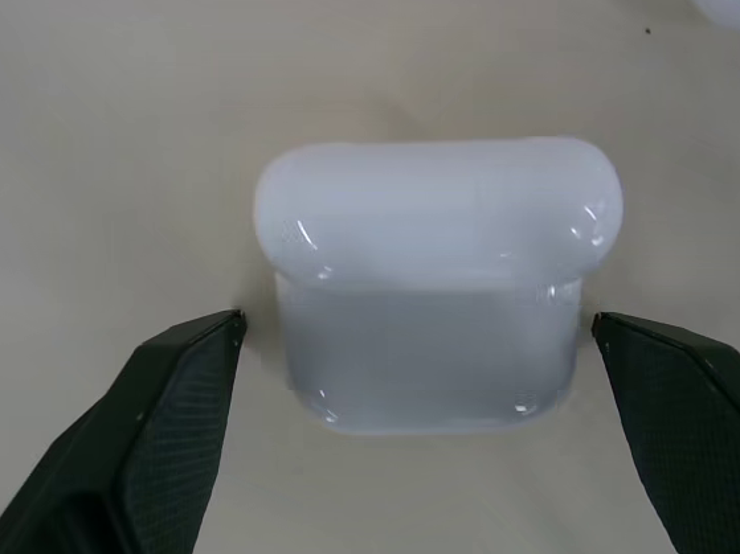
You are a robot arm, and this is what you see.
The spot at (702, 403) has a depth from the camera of 2.6 in.
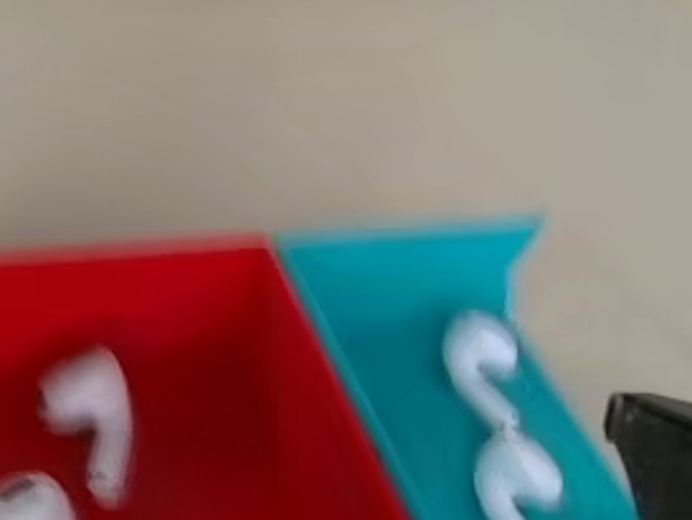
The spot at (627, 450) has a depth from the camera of 4.2 in.
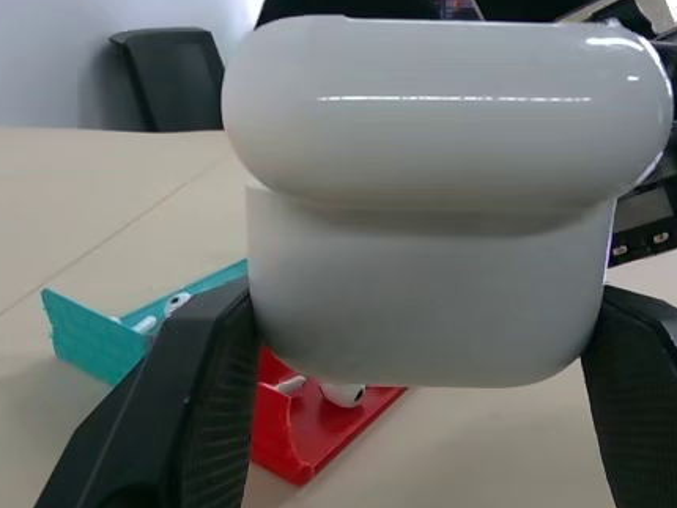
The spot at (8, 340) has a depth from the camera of 13.4 in.
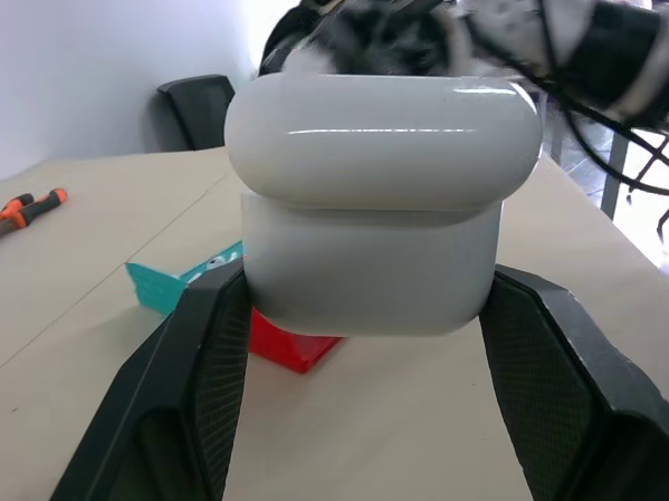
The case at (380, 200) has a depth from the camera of 2.9 in.
